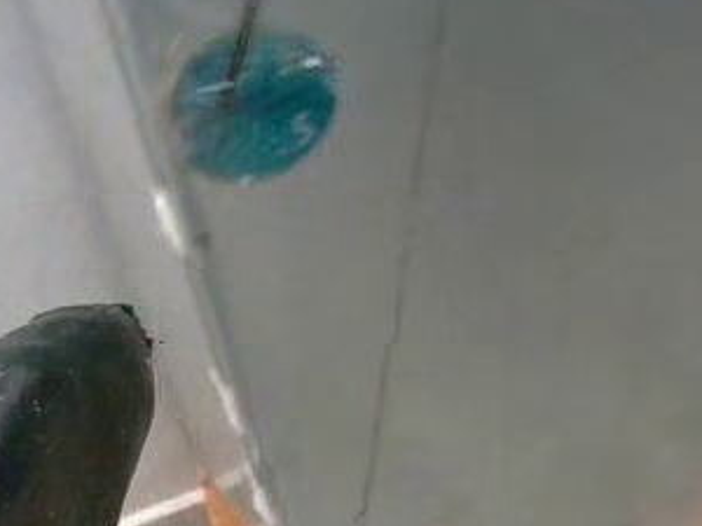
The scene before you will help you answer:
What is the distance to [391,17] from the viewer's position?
0.427 meters

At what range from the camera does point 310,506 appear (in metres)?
0.531

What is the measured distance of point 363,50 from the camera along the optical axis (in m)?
0.427

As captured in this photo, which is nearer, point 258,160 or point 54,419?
point 54,419

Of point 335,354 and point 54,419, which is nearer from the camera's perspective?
point 54,419

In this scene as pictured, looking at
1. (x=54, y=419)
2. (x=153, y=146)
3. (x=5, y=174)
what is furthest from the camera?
(x=5, y=174)

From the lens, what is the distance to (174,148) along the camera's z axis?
410mm

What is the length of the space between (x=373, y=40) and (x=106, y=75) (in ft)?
0.383

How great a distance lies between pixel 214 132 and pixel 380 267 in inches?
4.51

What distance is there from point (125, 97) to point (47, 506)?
34.4 cm

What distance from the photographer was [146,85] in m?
0.395

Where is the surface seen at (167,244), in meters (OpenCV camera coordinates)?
(-0.085, -0.008, 0.445)

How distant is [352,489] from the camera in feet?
1.770

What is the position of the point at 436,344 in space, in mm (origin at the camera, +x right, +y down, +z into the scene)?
(47, 45, 520)

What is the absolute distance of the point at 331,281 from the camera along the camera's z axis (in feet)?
1.545

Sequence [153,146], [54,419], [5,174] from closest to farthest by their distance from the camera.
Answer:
[54,419]
[153,146]
[5,174]

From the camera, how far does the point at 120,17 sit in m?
0.380

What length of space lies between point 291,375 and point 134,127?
5.99 inches

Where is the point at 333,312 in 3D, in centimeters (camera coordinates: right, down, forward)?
(-0.9, 2.5, 48.0)

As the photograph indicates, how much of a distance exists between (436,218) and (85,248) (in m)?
0.570

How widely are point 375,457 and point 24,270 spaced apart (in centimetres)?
54.1

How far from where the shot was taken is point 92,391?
0.086 meters

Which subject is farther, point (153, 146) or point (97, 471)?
point (153, 146)
